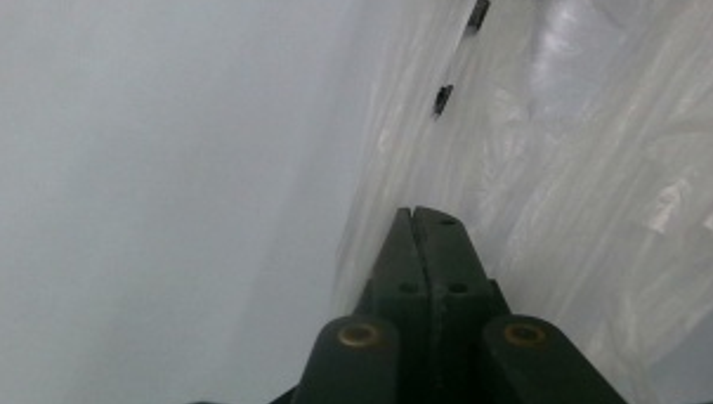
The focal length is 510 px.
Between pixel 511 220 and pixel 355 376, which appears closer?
pixel 355 376

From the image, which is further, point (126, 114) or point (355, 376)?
point (126, 114)

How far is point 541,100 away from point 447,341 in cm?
7.9

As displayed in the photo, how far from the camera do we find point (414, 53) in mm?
136

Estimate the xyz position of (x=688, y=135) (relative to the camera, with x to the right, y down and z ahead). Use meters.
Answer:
(0.077, -0.015, 0.118)

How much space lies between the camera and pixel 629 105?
126mm

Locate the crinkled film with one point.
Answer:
[631, 150]

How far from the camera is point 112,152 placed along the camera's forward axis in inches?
5.51

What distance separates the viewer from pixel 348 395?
0.197ft

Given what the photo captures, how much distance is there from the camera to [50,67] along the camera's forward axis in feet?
0.502

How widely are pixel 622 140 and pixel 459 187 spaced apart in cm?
4.1

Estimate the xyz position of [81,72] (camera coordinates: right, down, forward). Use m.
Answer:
(-0.080, -0.038, 0.151)

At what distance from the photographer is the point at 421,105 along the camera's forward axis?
13.3 cm

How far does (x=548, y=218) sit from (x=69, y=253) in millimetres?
122

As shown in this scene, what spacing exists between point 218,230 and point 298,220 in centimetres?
2.1

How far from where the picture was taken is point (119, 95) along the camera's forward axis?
14.5 cm

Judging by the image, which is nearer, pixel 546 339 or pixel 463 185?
pixel 546 339

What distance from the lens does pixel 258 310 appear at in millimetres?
119
